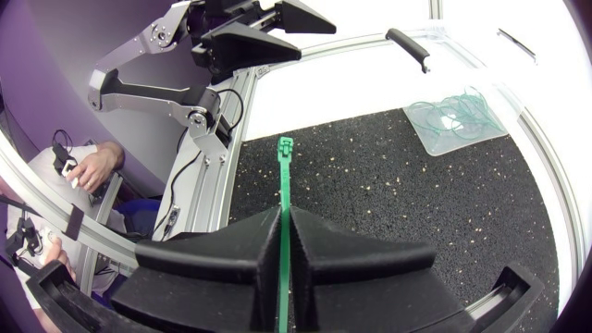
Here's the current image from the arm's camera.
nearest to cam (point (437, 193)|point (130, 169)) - Point (437, 193).
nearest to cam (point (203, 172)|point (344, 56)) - Point (203, 172).
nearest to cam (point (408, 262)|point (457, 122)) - Point (408, 262).
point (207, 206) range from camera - 35.6 cm.
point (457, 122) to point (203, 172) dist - 51.9 cm.
